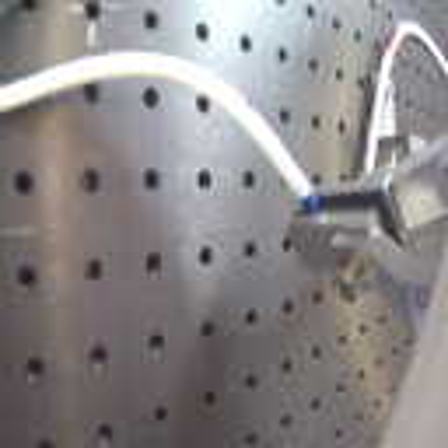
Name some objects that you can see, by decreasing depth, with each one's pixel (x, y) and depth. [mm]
white cable: [407, 29], 260 mm
white cable: [15, 96], 103 mm

